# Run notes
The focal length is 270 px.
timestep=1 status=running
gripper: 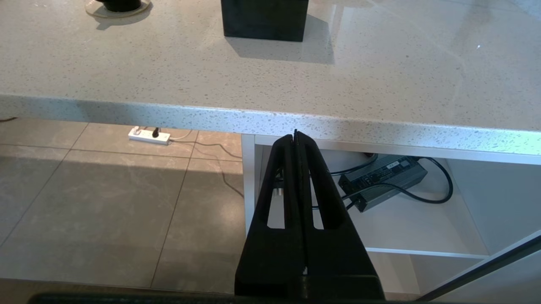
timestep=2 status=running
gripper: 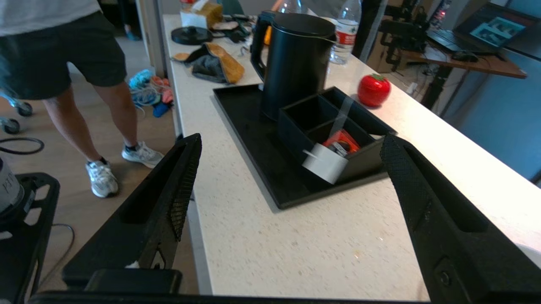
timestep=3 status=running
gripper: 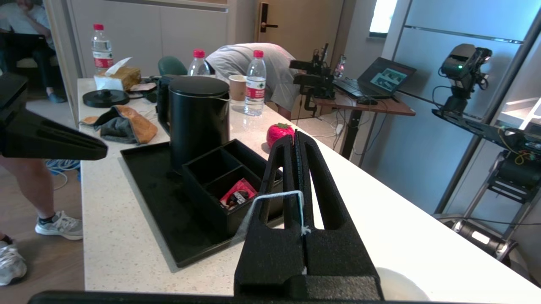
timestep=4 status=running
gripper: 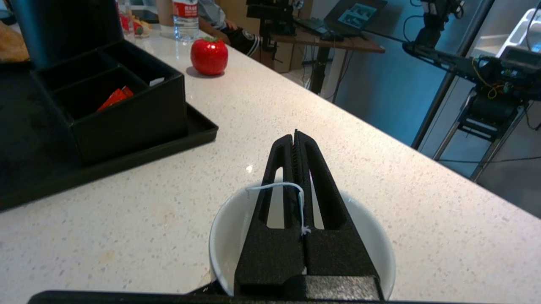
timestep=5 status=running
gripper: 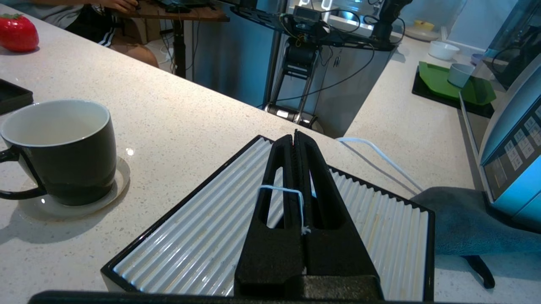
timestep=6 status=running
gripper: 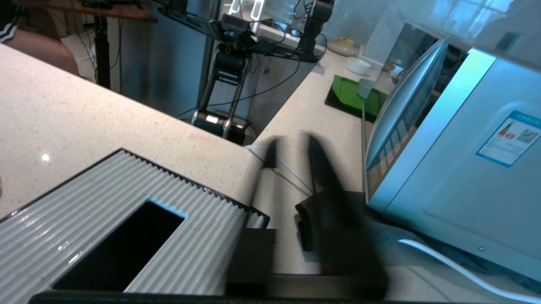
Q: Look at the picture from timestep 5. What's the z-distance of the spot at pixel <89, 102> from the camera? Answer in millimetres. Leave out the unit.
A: 302
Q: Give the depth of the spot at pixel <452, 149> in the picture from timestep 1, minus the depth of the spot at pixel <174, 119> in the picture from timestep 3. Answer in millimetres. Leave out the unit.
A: -191
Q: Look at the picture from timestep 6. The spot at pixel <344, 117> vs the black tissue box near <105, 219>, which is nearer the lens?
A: black tissue box near <105, 219>
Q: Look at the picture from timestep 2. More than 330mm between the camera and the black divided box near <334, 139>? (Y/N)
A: Y
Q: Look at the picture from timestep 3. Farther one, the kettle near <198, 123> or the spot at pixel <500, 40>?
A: spot at pixel <500, 40>
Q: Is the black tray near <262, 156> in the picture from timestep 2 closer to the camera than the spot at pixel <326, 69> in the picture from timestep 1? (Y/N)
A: N
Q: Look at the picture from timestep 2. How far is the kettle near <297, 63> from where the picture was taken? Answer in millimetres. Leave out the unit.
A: 492
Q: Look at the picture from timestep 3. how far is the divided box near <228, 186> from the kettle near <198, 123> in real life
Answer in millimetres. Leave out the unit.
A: 139
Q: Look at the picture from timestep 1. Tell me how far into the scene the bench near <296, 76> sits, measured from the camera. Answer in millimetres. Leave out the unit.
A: 345
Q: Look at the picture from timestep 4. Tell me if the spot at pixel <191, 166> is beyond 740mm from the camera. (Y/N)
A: N
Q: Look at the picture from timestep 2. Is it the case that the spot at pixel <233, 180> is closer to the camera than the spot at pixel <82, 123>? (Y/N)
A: Y
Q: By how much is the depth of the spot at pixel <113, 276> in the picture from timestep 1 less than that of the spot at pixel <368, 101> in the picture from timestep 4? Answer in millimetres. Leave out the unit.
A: 569
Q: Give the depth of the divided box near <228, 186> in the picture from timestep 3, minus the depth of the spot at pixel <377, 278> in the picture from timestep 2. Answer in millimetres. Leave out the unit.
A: 162
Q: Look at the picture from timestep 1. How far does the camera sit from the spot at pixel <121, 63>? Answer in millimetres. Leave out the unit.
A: 345
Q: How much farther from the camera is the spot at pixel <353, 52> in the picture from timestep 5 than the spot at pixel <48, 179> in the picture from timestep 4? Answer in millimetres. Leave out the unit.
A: 1079
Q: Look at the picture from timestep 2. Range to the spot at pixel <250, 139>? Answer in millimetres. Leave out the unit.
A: 515
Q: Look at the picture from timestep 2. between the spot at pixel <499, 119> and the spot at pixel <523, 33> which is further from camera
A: spot at pixel <499, 119>
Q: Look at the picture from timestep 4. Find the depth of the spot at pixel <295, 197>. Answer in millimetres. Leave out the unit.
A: 89
